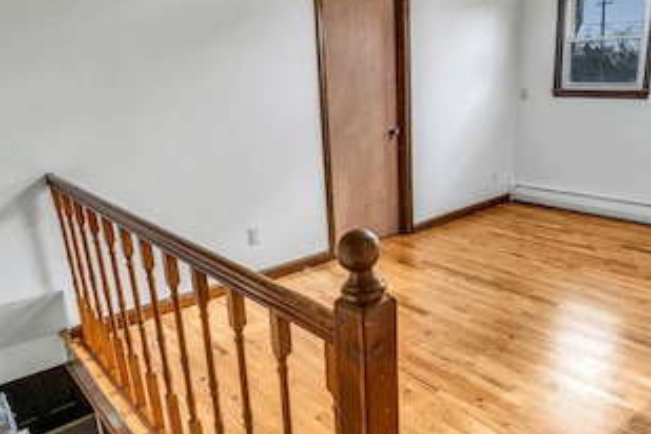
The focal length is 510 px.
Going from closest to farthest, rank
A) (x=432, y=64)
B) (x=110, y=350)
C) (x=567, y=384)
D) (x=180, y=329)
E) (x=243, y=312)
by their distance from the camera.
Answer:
1. (x=243, y=312)
2. (x=180, y=329)
3. (x=567, y=384)
4. (x=110, y=350)
5. (x=432, y=64)

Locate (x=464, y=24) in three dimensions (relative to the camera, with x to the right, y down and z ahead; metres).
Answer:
(1.17, -1.59, 4.01)

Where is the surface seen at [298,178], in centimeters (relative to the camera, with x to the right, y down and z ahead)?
(-13, -25, 334)

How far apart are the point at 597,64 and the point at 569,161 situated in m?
0.87

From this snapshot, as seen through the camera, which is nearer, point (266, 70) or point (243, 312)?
point (243, 312)

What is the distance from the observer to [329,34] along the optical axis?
3.39 meters

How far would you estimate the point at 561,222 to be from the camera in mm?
4099

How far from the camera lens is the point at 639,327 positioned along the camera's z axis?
2.35m

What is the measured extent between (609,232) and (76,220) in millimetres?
3551

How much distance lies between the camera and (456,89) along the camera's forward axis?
4101 mm

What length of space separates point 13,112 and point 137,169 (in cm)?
54

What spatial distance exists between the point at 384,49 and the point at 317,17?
0.69 meters

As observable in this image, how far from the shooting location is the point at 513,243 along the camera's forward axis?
3710mm

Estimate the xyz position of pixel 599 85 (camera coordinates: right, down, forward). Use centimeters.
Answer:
(236, -114, 398)

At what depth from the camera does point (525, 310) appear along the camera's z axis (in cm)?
267

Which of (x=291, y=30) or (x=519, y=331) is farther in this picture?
(x=291, y=30)

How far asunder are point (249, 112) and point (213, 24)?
50cm

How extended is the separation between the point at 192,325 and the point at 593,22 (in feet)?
12.6

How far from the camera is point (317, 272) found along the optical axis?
3.46 metres

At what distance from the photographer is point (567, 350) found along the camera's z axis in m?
2.24

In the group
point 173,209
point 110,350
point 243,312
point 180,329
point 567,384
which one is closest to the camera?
point 243,312

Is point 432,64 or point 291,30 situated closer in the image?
point 291,30

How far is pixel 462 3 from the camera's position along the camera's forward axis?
13.0 ft
